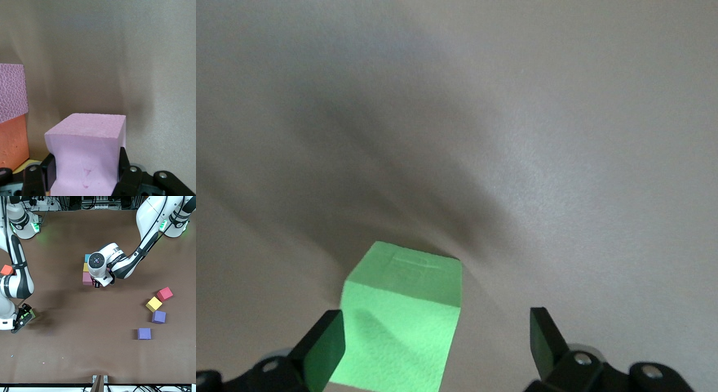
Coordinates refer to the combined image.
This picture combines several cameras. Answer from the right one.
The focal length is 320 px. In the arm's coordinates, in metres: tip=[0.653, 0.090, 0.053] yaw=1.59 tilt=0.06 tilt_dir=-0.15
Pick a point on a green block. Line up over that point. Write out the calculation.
Green block: at (400, 322)
Spot straight below the gripper: (437, 312)
Gap right in the image ≈ -0.018 m
Gap up in the image ≈ -0.001 m
Image right, in the arm's axes = (cos(yaw), sin(yaw)) = (cos(1.59), sin(1.59)) = (-0.019, 1.000)
Image up, in the arm's axes = (-sin(yaw), cos(yaw)) = (-1.000, -0.019)
Move = gap right × image right + gap up × image up = -0.018 × (-0.019, 1.000) + (-0.001) × (-1.000, -0.019) = (0.001, -0.018) m
New position = tip + move = (0.653, 0.090) + (0.001, -0.018) = (0.654, 0.072) m
Length of the move = √(0.001² + (-0.018)²) = 0.018 m
Lined up to begin with (within 0.02 m)? 0.018 < 0.02, so yes
